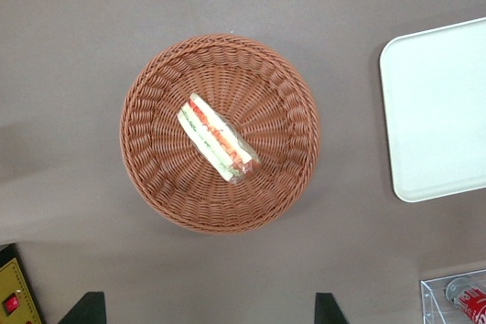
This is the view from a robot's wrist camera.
In the photo, the basket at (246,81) is found to the right of the gripper.
Along the gripper's pointing direction, the basket lies ahead of the fingertips by 408 millimetres.
